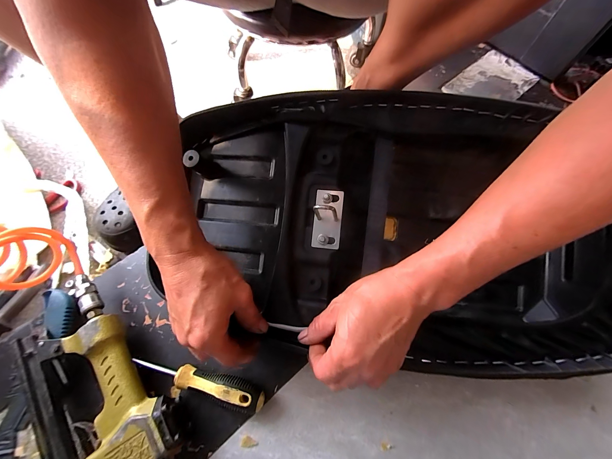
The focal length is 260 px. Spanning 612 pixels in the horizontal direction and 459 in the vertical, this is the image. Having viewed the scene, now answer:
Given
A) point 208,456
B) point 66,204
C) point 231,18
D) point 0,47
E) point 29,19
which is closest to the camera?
point 29,19

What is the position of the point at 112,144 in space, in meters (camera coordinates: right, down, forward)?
(-0.148, -0.065, 0.199)

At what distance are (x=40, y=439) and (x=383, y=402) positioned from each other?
370 millimetres

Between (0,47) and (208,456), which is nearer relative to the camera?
(208,456)

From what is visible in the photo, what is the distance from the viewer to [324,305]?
0.952ft

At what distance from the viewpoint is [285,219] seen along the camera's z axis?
300 millimetres

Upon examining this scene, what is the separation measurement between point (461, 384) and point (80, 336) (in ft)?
1.469

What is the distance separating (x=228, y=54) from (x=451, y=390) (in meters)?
0.805

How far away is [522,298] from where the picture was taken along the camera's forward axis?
0.319m

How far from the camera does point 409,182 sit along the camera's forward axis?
12.76 inches

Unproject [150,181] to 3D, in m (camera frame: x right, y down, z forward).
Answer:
(-0.123, -0.038, 0.206)

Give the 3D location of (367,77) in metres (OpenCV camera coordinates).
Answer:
(0.086, -0.212, 0.364)

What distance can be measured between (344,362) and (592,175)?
0.203 meters

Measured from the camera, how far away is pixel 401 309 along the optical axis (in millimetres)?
213

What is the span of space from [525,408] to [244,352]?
33.5 centimetres

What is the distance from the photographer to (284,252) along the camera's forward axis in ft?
0.970

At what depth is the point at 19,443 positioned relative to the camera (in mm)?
302

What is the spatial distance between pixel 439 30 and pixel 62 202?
0.661 metres

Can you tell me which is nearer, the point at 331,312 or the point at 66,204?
the point at 331,312

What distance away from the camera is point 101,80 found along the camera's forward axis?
186 mm

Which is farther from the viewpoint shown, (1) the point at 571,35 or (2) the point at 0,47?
(2) the point at 0,47

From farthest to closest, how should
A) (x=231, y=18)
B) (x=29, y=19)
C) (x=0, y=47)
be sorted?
(x=0, y=47) > (x=231, y=18) > (x=29, y=19)

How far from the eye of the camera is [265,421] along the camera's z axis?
1.007 ft
